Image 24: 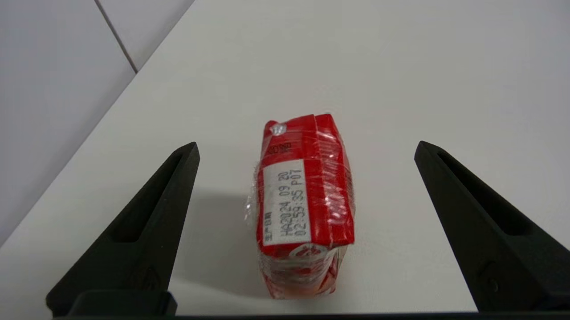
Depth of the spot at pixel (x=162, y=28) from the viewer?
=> ~11.5 inches.
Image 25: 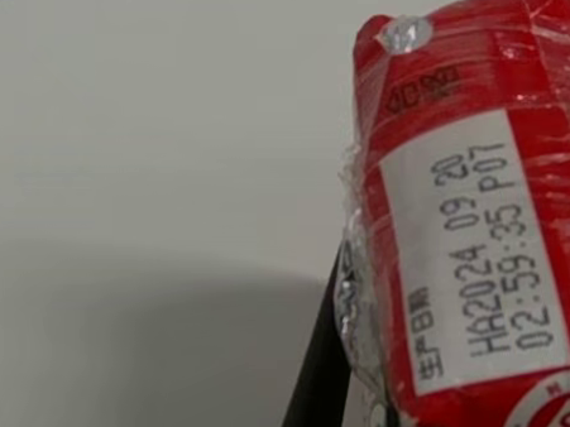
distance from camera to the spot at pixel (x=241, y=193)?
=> ~8.0 inches.
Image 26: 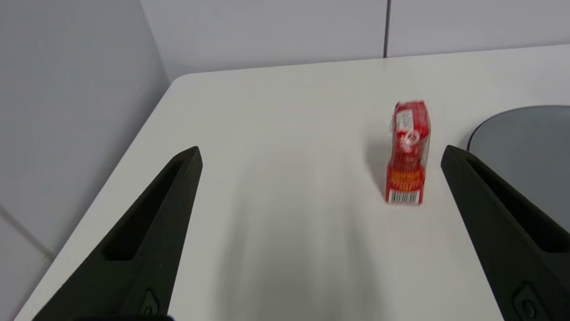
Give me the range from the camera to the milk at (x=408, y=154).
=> ~10.5 inches.
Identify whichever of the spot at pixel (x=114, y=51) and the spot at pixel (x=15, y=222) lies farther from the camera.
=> The spot at pixel (x=114, y=51).
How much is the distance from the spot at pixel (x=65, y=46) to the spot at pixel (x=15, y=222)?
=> ~7.4 inches.
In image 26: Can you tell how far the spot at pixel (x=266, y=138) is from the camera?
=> ~16.5 inches.
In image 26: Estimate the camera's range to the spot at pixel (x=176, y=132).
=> ~17.9 inches.
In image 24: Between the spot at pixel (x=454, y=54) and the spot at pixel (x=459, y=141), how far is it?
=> ~4.2 inches.
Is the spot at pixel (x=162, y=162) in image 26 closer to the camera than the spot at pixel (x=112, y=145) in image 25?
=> No.
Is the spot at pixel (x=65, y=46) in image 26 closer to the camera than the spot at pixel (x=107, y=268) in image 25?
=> No.
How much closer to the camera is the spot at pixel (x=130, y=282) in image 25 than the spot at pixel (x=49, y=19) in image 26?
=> 5.9 inches.
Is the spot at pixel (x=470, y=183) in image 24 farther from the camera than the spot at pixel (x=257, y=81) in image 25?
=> No.
